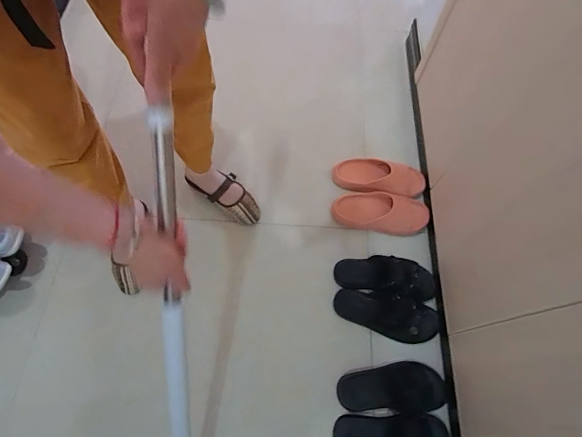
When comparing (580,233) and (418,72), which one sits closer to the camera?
(580,233)

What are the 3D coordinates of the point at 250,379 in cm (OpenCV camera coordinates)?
(-9.8, 38.7, 84.8)

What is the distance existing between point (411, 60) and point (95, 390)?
1.329 meters

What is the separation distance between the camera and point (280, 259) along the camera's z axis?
930mm

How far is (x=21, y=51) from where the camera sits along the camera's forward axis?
0.452 meters

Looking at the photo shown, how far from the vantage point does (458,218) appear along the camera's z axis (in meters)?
0.795

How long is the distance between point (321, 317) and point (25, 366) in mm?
703

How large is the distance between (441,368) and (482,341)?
0.511 feet

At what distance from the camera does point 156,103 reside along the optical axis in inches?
13.44

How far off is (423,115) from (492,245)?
1.403ft

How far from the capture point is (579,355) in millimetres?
553

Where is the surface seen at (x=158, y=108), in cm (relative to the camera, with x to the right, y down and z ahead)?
(-12.9, -10.7, 34.4)

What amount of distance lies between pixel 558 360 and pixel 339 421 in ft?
1.438

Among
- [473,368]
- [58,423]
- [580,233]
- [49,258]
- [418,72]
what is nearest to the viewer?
[580,233]

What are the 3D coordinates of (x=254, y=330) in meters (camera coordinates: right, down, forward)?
(-0.090, 0.282, 0.887)

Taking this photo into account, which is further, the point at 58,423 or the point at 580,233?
the point at 58,423

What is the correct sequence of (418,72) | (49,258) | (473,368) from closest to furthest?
(473,368), (49,258), (418,72)

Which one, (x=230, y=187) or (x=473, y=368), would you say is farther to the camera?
(x=230, y=187)

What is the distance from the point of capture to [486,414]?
668 millimetres

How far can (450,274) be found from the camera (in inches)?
31.21

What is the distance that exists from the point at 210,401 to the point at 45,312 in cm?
46.6

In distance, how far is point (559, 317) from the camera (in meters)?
0.580

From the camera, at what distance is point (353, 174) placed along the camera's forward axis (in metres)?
1.008
